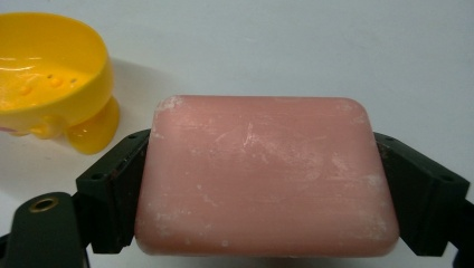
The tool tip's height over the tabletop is 0.035 metres.
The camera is 0.135 metres above the tabletop.
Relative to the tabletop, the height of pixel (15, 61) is 0.030 metres.
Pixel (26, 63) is 0.028 metres above the tabletop.
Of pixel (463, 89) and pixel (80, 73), pixel (463, 89) is lower.
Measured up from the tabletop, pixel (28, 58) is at 0.031 metres.
